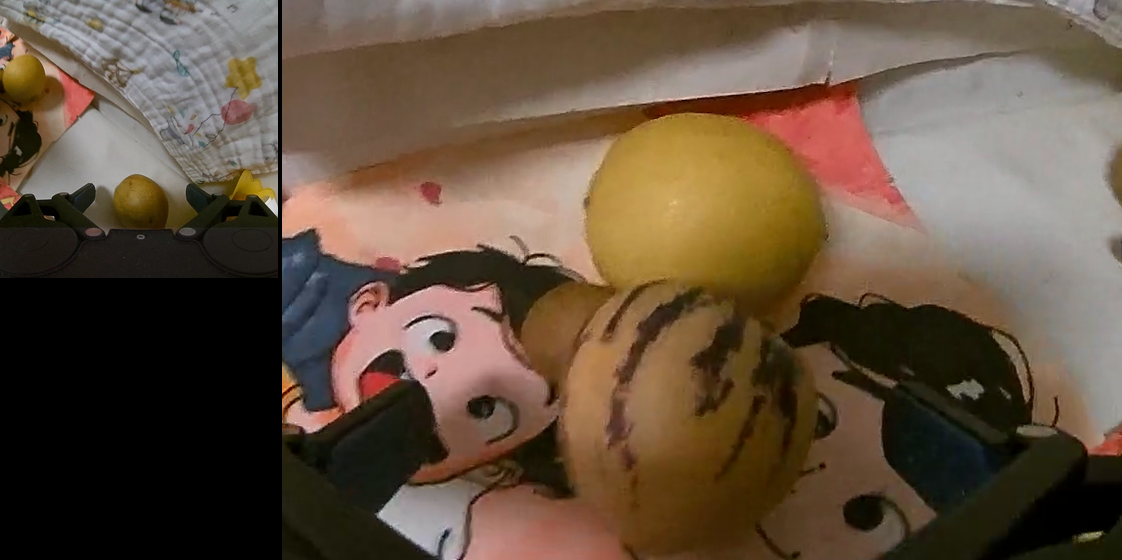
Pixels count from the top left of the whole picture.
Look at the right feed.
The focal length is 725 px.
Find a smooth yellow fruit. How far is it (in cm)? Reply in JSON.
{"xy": [705, 205], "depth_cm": 16.6}
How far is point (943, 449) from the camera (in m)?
0.112
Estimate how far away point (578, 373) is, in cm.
13.5
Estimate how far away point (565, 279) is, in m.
0.205
